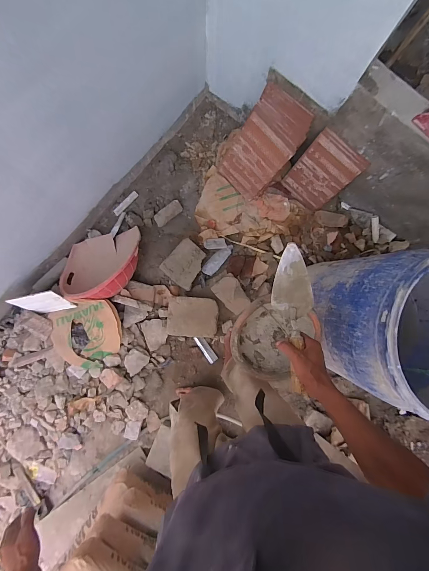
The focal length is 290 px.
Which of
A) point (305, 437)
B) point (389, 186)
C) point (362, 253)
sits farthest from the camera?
point (362, 253)

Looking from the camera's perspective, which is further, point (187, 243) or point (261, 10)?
point (187, 243)

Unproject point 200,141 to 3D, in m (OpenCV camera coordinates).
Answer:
(-0.078, -0.817, 1.620)

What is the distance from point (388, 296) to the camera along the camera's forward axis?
755 millimetres

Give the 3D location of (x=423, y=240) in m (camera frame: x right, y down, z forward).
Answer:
(1.022, -0.221, 1.400)

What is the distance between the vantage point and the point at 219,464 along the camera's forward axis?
552 mm

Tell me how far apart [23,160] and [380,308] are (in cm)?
115.8

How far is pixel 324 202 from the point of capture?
1.512 metres

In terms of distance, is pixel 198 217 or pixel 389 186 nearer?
pixel 389 186

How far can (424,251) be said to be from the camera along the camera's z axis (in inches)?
31.23

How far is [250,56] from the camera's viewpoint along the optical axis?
4.015 feet

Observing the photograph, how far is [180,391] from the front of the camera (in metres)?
1.460

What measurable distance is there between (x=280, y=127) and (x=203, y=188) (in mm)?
517

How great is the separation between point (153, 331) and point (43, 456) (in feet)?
2.621

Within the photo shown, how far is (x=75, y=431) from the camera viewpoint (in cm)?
138.7

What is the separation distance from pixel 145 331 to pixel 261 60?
1.330 m

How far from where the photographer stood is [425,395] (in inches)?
38.96

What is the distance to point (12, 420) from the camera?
1382 mm

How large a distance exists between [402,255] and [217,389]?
1015 millimetres

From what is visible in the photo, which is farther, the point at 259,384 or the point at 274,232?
the point at 274,232

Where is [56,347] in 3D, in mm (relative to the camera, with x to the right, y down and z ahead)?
(-770, 302, 1395)

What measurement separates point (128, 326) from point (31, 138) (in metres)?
0.888

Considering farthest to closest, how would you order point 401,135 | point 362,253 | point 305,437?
point 362,253 > point 401,135 > point 305,437
